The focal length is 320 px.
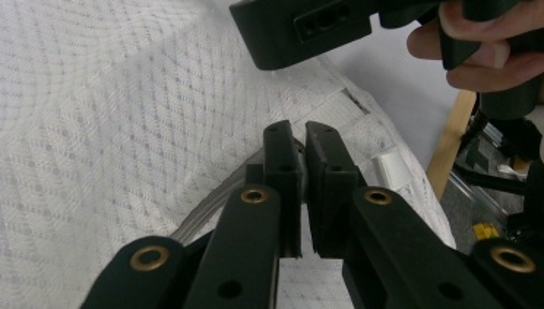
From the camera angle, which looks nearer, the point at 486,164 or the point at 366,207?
the point at 366,207

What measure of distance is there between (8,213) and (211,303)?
11.4 centimetres

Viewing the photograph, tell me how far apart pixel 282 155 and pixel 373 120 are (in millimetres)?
79

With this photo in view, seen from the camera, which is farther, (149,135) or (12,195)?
(149,135)

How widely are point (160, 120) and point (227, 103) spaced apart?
0.036 metres

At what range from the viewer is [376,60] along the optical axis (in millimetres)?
259

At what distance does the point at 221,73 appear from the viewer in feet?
0.569

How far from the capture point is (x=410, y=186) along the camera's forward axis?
150 mm

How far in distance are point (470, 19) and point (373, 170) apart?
68 mm

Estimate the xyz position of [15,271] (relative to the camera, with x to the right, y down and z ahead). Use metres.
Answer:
(-0.092, 0.042, 0.114)

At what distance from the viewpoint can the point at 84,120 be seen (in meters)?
0.140

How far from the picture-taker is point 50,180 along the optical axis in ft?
0.420

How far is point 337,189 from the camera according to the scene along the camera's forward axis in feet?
0.266

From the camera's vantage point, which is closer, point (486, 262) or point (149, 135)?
point (486, 262)

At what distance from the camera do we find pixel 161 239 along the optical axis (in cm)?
6.5

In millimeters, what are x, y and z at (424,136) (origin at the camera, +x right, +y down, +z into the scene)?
(119, -14, 245)

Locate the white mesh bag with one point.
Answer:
(98, 128)

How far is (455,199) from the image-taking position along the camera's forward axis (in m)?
1.252
